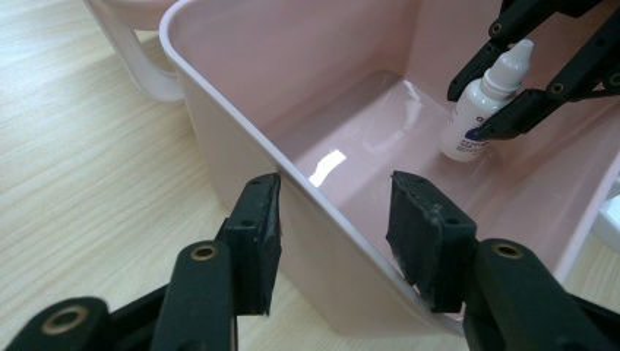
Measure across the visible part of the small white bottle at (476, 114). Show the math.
Real size ≈ 7.9 cm
Edges: (452, 157), (518, 43)
Apparent size = sqrt((518 - 452)^2 + (157 - 43)^2) = 132 px
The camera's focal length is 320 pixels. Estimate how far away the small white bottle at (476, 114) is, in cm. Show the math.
Distance = focal length * real size / apparent size = 320 * 7.9 / 132 = 19.2 cm
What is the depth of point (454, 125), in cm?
20.8
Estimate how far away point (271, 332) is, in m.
0.18
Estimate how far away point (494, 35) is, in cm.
18.9
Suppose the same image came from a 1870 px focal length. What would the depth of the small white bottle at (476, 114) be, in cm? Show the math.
Distance = focal length * real size / apparent size = 1870 * 7.9 / 132 = 111.9 cm
